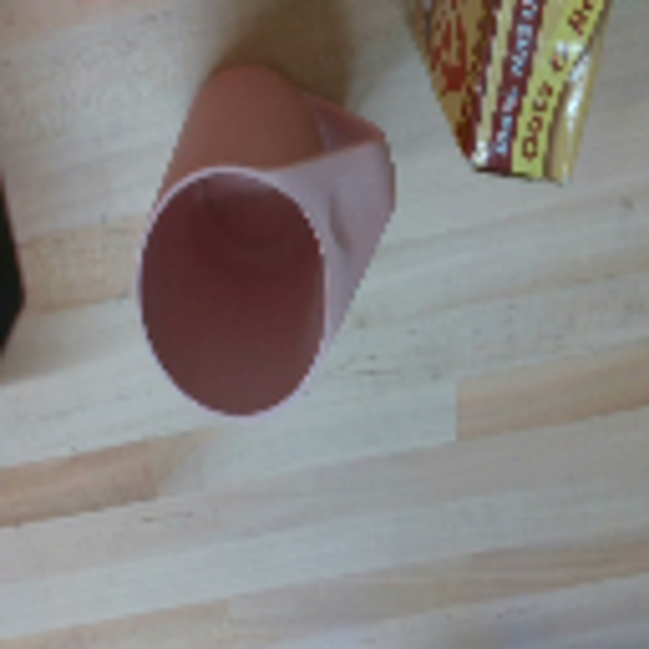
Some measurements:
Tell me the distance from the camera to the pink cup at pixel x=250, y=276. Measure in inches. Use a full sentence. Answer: The depth of the pink cup at pixel x=250, y=276 is 12.7in.
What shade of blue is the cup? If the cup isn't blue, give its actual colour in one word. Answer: Pink
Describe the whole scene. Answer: A pinkish cup with a broad handle sits on a pale wooden surface, with its open rim angled toward the camera so its empty interior shows. Part of a shiny yellow and dark red wrapper with printed lettering is at the top right. A dark object is just visible at the left edge.
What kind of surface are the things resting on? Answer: They are resting on a light wooden surface made of joined strips.
